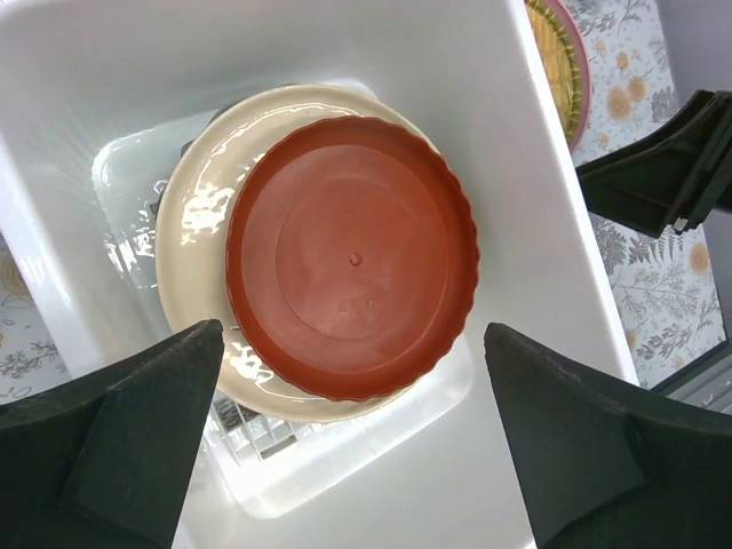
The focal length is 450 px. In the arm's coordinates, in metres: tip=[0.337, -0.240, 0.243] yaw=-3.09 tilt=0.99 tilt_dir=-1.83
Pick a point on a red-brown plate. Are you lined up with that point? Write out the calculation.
Red-brown plate: at (351, 248)
Where the gripper would land if it went straight down: (264, 318)
Error right in the picture ≈ 0.056 m
Error up in the picture ≈ 0.044 m
Picture right, in the arm's axes = (cos(yaw), sin(yaw)) = (cos(-3.09), sin(-3.09)) = (-0.999, -0.052)
Picture up, in the arm's axes = (-sin(yaw), cos(yaw)) = (0.052, -0.999)
Move = error right × picture right + error up × picture up = 0.056 × (-0.999, -0.052) + 0.044 × (0.052, -0.999) = (-0.054, -0.047) m
Goal = tip + move = (0.337, -0.240) + (-0.054, -0.047) = (0.283, -0.287) m
Length of the move = √((-0.054)² + (-0.047)²) = 0.072 m
Lined up (within 0.02 m)? 0.072 ≥ 0.02, so no
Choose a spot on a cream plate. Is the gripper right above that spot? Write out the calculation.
Cream plate: at (207, 180)
Where the gripper would land if it went straight down: (264, 318)
Error right in the picture ≈ -0.035 m
Error up in the picture ≈ 0.078 m
Picture right, in the arm's axes = (cos(yaw), sin(yaw)) = (cos(-3.09), sin(-3.09)) = (-0.999, -0.052)
Picture up, in the arm's axes = (-sin(yaw), cos(yaw)) = (0.052, -0.999)
Move = error right × picture right + error up × picture up = -0.035 × (-0.999, -0.052) + 0.078 × (0.052, -0.999) = (0.039, -0.076) m
Goal = tip + move = (0.337, -0.240) + (0.039, -0.076) = (0.376, -0.316) m
Length of the move = √(0.039² + (-0.076)²) = 0.085 m
Lined up (within 0.02 m)? 0.085 ≥ 0.02, so no
